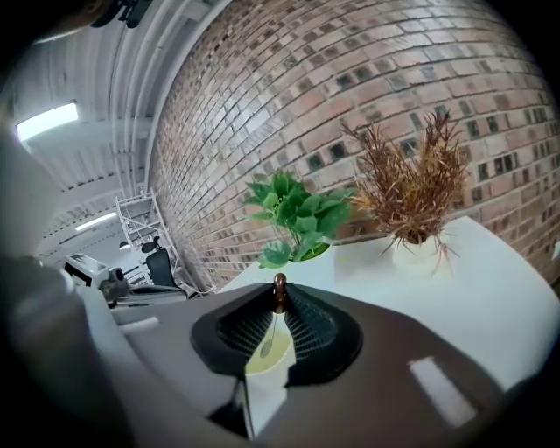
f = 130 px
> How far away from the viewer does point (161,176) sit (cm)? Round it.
123 cm
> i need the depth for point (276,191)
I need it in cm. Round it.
26 cm
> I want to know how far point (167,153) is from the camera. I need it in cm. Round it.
96 cm
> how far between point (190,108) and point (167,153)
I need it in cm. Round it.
62 cm
